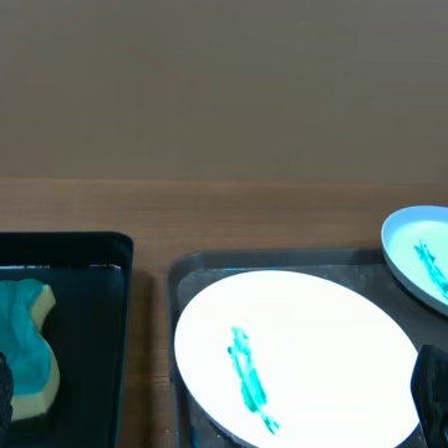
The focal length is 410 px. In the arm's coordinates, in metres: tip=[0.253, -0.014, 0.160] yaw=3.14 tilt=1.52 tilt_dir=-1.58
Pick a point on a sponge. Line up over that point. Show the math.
Sponge: pixel (0, 310)
Going straight down, the gripper lands: below the image
Gap right in the image ≈ -0.150 m
Gap up in the image ≈ 0.164 m
Image right, in the arm's axes = (cos(yaw), sin(yaw)) = (cos(3.14), sin(3.14)) = (-1.000, 0.002)
Image up, in the arm's axes = (-sin(yaw), cos(yaw)) = (-0.002, -1.000)
Move = gap right · image right + gap up · image up = -0.150 · (-1.000, 0.002) + 0.164 · (-0.002, -1.000) = (0.150, -0.164) m
Target = tip + move = (0.253, -0.014) + (0.150, -0.164) = (0.403, -0.178) m
Distance to move = √(0.150² + (-0.164)²) = 0.222 m
Lined up to begin with (within 0.02 m)? 0.222 ≥ 0.02, so no
